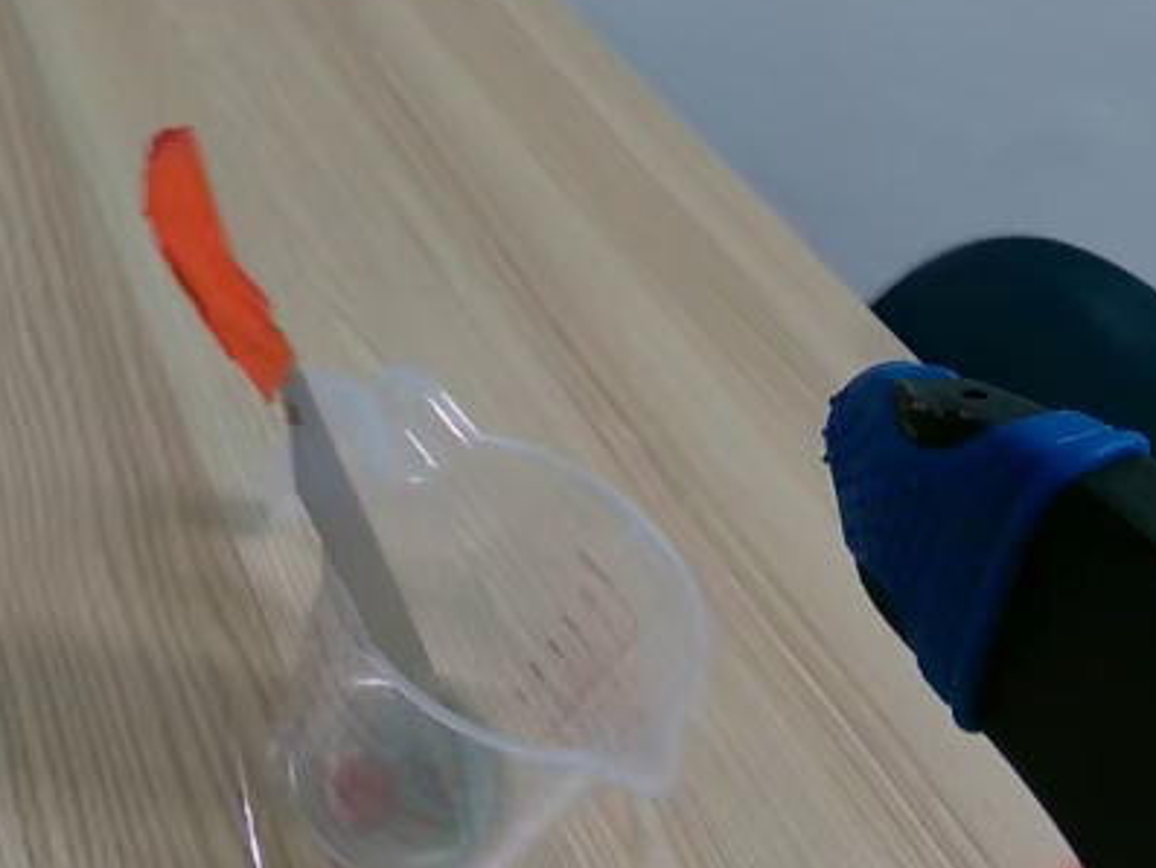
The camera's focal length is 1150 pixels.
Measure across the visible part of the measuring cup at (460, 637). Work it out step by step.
Physical size ≈ 8.9 cm
Edges: (314, 622), (702, 662)
Apparent size = √((702 - 314)² + (662 - 622)²) = 390 px
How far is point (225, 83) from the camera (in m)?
0.563
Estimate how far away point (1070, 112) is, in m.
0.826
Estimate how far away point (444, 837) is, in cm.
26.8
